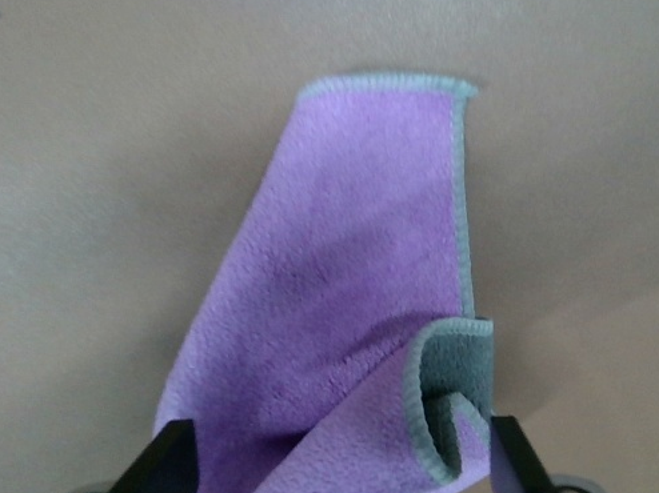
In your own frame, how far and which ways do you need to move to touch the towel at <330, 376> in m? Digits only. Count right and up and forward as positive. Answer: (-0.007, 0.006, 0.026)
